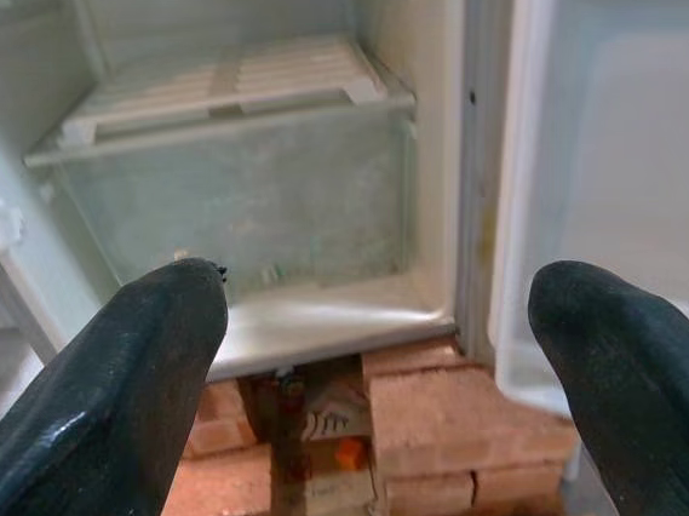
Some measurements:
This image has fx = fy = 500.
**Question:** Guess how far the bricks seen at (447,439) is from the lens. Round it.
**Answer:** 50 centimetres

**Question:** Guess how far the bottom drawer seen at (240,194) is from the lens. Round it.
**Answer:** 53 centimetres

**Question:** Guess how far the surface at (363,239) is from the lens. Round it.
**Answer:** 59 centimetres

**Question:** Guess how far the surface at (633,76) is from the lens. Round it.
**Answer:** 27 centimetres

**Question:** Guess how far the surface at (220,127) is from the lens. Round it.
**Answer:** 48 centimetres

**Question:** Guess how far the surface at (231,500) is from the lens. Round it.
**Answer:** 60 centimetres

